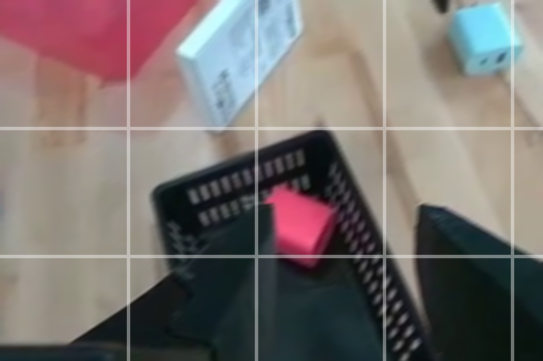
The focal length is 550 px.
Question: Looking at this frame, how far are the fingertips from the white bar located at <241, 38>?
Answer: 29.1 cm.

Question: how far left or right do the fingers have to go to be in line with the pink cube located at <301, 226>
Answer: Left: 1.2 cm.

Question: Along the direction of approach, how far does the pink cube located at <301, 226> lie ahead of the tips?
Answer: 19.6 cm.

